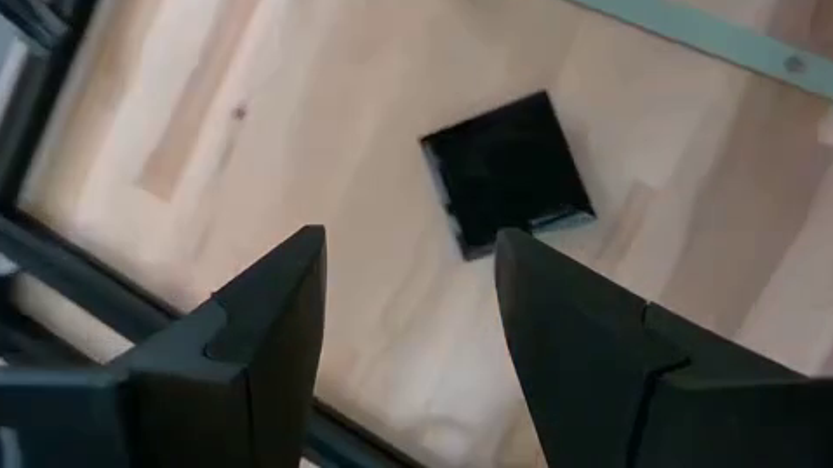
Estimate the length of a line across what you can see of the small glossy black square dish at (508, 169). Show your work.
True span ≈ 6.2 cm
Edges: (443, 203), (570, 154)
Span in pixels = √((570 - 443)² + (203 - 154)²) = 136 px
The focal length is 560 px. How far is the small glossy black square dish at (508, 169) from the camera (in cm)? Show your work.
Distance from the camera = focal length · true span / span in pixels = 560 · 6.2 / 136 = 25.5 cm
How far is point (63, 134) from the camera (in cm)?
33.7
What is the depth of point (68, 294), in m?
0.319
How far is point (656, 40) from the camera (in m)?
0.259
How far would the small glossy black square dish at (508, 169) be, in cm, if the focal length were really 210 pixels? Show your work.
Distance from the camera = focal length · true span / span in pixels = 210 · 6.2 / 136 = 9.6 cm
